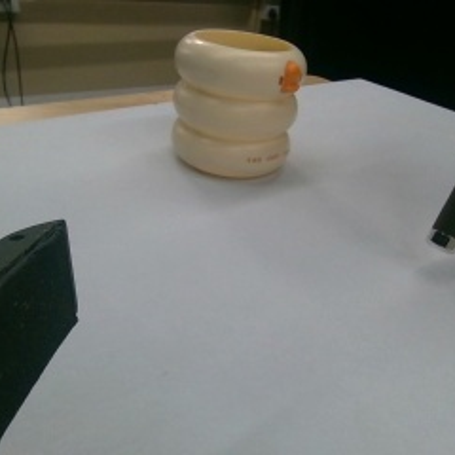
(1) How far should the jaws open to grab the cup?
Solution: ~9.7 cm
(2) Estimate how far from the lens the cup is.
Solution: ~28.4 cm
